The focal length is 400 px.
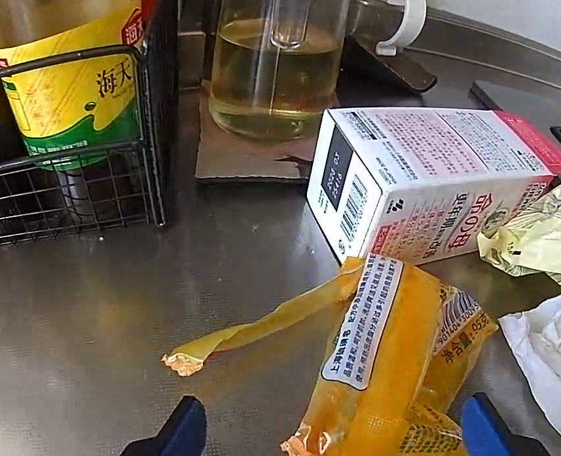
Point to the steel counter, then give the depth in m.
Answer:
[42, 345], 0.147 m

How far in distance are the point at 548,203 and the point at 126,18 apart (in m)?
0.214

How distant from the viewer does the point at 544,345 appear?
15.6 centimetres

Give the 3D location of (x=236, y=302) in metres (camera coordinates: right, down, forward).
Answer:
(-0.019, 0.031, 0.171)

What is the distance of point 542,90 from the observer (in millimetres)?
440

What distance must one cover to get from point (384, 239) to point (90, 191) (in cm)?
13.6

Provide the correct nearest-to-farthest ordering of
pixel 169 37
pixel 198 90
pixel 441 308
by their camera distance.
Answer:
pixel 441 308, pixel 169 37, pixel 198 90

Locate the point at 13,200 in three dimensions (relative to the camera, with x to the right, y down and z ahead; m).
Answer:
(-0.134, -0.020, 0.170)

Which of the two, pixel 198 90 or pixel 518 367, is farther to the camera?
pixel 198 90

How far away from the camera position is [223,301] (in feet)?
0.559

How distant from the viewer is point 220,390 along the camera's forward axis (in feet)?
0.470

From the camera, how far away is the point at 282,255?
19.1 centimetres

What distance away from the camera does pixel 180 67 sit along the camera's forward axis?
10.98 inches

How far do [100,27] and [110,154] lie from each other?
5.6 cm

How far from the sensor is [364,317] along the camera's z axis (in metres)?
0.129

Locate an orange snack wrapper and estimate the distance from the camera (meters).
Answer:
(389, 371), 0.118 meters

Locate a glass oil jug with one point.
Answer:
[278,37]

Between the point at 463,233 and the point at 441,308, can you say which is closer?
the point at 441,308

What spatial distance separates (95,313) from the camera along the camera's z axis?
160 millimetres

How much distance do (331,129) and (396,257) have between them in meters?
0.065
